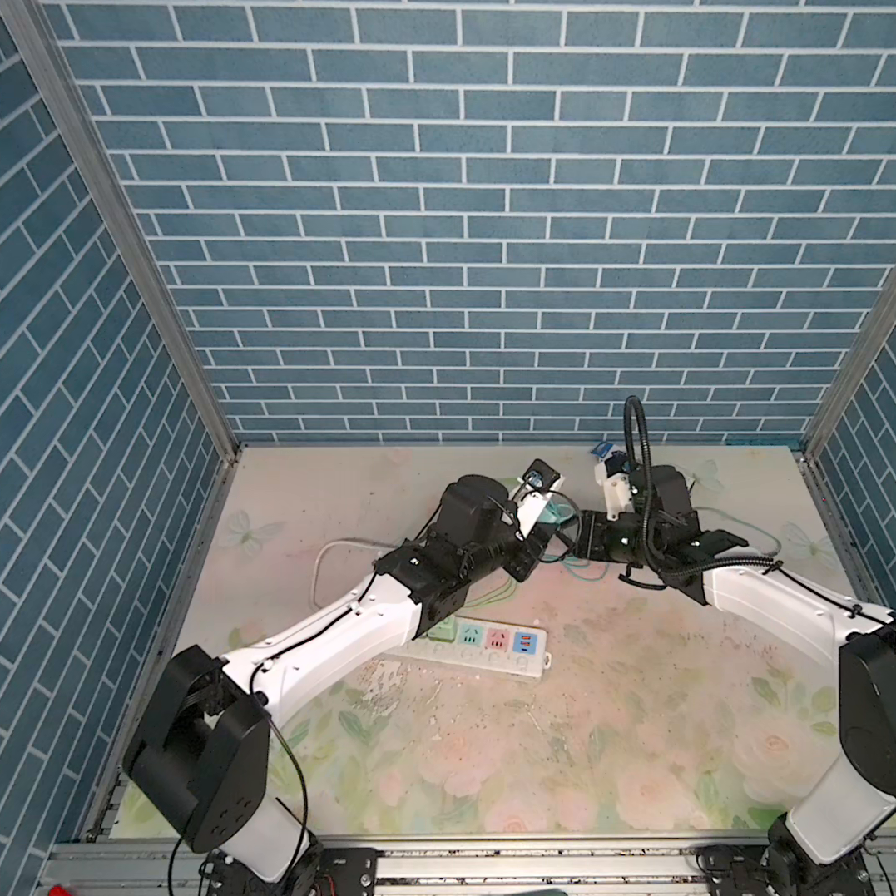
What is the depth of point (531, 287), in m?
1.010
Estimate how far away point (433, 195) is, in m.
0.899
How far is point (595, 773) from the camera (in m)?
0.842
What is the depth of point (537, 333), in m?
1.076
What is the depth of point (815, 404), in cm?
121.4
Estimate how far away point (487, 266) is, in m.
0.984
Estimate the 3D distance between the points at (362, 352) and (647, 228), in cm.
52.6
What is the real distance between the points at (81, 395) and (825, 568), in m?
1.189
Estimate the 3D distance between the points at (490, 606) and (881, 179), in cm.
86.4
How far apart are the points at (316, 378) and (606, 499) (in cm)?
62.5
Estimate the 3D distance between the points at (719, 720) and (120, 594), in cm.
90.7
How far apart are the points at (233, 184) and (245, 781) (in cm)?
81.7
